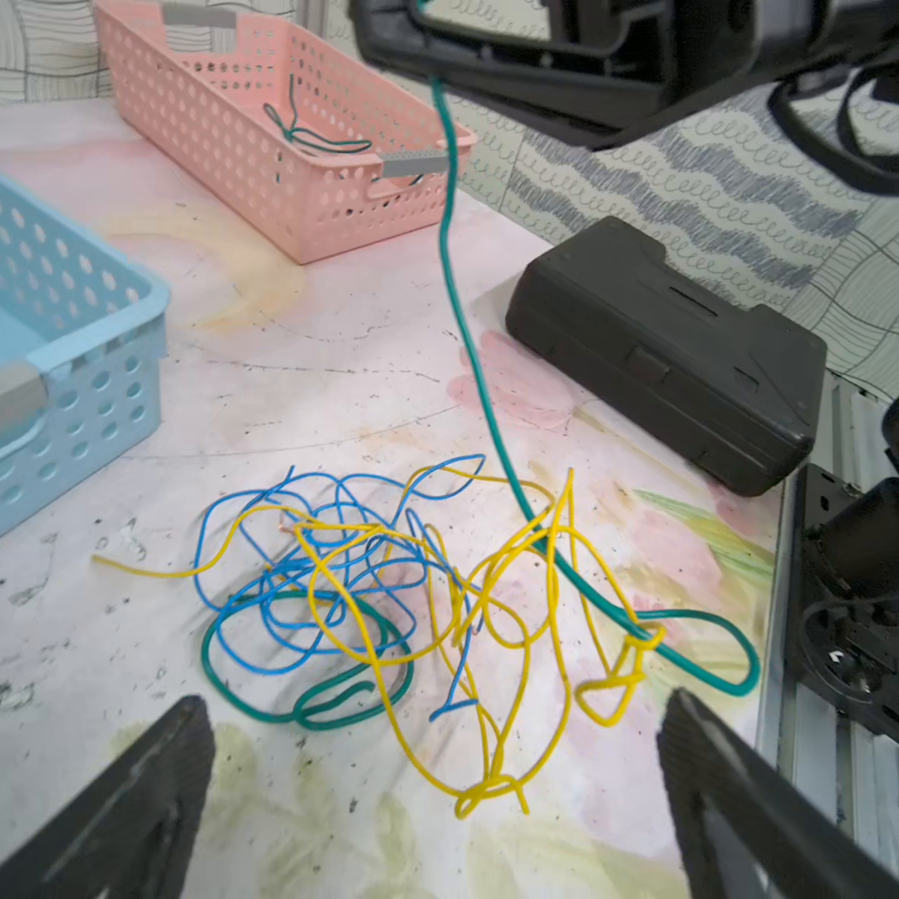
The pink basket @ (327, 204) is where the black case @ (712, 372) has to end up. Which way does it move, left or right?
left
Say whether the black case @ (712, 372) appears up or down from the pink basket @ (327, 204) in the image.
down
